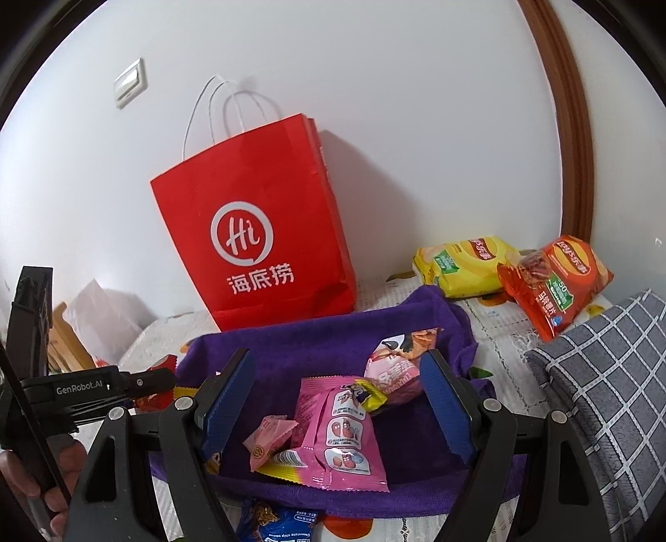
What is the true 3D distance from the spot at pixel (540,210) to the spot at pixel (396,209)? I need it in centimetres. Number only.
30.5
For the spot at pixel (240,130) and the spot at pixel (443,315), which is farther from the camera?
spot at pixel (240,130)
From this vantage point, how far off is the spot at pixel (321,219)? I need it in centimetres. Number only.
29.0
